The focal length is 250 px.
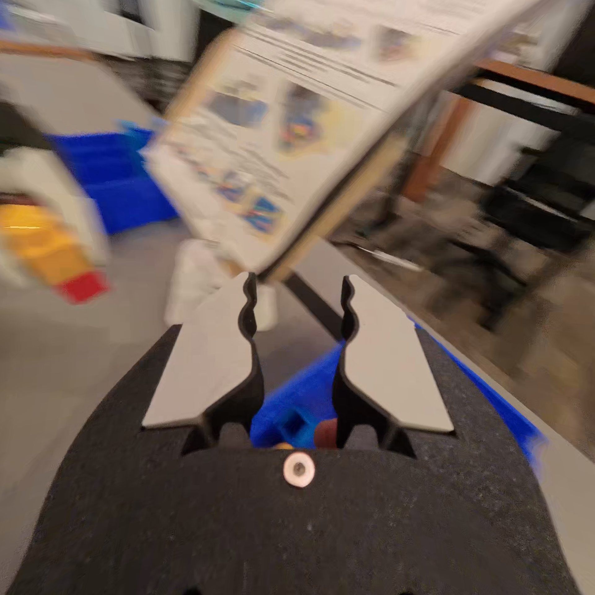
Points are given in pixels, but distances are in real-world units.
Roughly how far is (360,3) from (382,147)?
20.9 cm

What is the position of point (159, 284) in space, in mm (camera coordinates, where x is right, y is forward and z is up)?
(-245, 443, 24)

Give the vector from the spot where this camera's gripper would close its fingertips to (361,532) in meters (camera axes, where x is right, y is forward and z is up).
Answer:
(0.010, -0.101, -0.050)

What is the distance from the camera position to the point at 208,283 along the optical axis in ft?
1.482

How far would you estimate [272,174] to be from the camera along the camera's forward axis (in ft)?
0.904

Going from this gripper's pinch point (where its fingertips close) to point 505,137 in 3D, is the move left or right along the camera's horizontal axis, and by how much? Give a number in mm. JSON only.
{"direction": "right", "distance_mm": 2331}

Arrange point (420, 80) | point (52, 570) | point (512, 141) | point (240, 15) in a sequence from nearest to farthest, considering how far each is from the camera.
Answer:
point (52, 570) → point (420, 80) → point (512, 141) → point (240, 15)

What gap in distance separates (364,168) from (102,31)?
17.673 feet

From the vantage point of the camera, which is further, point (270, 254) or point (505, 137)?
point (505, 137)

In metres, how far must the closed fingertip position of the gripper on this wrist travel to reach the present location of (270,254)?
0.119

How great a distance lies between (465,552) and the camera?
4.0 cm

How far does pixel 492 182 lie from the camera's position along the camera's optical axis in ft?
10.238

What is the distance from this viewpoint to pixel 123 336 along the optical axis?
370 mm

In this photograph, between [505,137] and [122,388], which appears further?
[505,137]

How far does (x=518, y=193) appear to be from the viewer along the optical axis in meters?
1.648

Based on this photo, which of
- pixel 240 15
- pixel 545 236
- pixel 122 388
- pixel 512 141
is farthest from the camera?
pixel 240 15

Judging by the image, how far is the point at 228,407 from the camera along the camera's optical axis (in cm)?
6.6

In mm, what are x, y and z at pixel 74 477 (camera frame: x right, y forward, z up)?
(-45, 51, -37)

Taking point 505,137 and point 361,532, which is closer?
point 361,532

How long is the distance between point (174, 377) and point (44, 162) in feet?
0.787

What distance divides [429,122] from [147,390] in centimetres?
199.7

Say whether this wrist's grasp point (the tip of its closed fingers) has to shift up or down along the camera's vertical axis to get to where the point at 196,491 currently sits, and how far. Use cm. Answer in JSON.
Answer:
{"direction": "down", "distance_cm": 4.7}

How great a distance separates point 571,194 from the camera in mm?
1487

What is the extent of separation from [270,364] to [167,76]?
16.545ft

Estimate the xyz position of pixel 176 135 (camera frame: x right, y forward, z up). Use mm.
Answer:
(-179, 370, 239)

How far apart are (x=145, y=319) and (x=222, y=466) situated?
412 millimetres

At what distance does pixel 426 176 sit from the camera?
7.698ft
